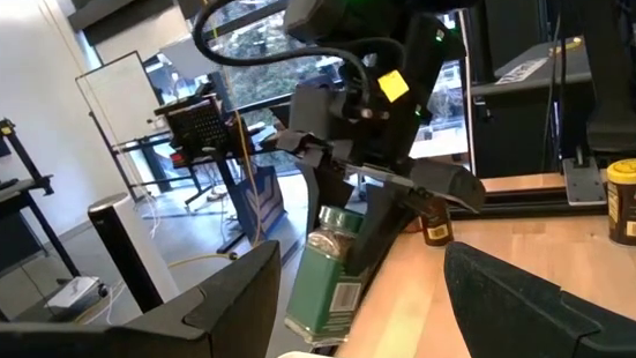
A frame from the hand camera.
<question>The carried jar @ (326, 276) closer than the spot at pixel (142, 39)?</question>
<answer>Yep</answer>
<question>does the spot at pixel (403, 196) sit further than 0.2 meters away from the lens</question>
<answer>Yep</answer>
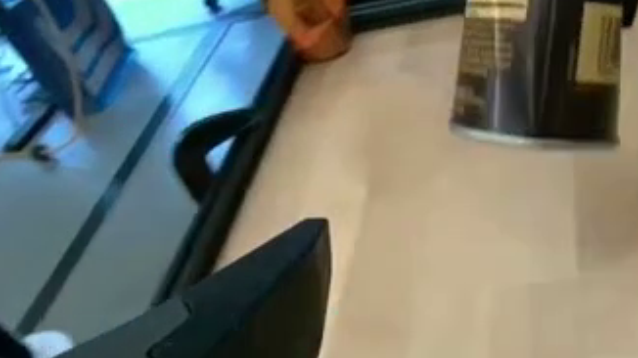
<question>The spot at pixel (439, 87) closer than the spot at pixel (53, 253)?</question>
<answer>Yep</answer>
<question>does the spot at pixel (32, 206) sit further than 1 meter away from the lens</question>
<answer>Yep</answer>
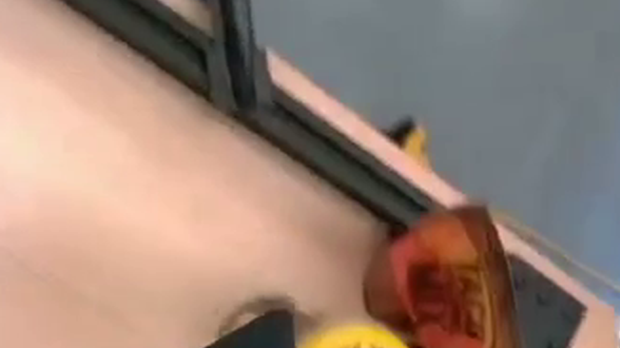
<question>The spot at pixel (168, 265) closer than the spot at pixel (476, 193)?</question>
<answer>Yep</answer>
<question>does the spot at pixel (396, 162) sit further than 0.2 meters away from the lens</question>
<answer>Yep</answer>
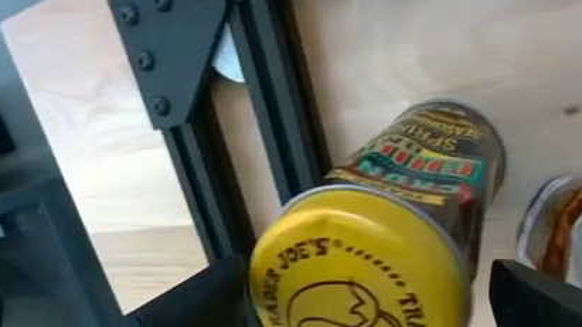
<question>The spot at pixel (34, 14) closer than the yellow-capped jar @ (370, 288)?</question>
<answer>Nope</answer>
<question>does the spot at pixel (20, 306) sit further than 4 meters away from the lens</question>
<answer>Nope</answer>
